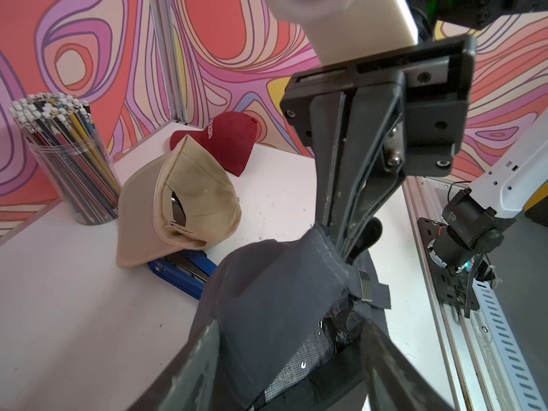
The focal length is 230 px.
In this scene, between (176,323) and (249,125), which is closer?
(176,323)

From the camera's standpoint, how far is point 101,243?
0.413 metres

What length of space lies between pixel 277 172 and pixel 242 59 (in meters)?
0.307

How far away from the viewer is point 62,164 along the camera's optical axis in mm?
353

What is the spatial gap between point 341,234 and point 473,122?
687 mm

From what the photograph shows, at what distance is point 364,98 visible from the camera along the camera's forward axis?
11.3 cm

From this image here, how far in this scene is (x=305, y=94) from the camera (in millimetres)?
137

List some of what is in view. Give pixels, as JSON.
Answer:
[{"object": "buckle", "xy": [366, 286]}]

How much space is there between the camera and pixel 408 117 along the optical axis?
0.124 meters

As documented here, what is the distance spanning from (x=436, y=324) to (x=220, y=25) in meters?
0.770

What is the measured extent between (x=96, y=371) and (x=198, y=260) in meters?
0.163

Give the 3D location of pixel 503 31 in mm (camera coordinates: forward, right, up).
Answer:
(440, 474, 336)

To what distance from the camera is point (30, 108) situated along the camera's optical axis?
1.022 feet

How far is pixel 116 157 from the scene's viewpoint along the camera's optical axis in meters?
0.582

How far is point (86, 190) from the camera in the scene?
1.278 ft

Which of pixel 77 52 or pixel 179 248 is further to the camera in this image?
pixel 77 52

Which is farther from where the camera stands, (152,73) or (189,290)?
(152,73)

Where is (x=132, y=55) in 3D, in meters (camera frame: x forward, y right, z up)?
(0.575, -0.343, 0.342)
